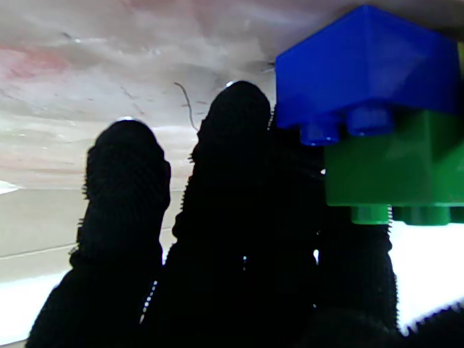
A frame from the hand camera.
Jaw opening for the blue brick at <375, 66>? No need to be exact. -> about 25 millimetres
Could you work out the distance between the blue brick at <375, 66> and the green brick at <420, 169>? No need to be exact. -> about 23 millimetres
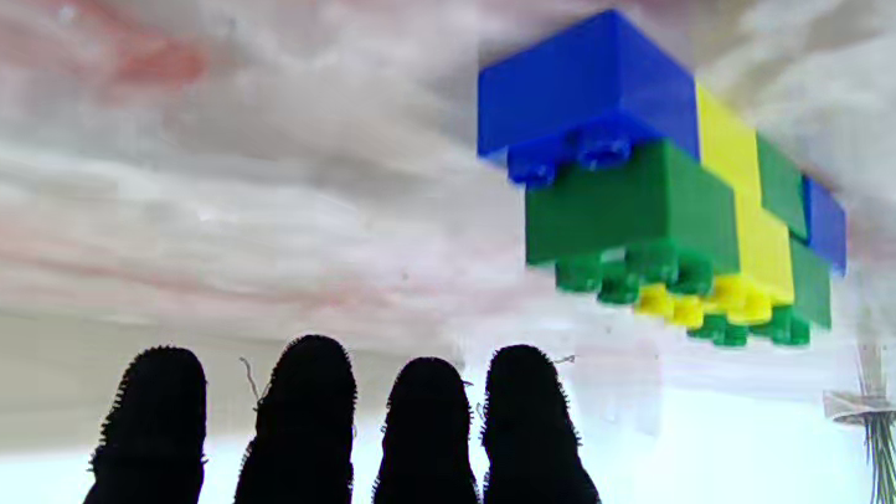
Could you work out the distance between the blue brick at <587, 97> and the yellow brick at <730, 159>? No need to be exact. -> about 48 millimetres
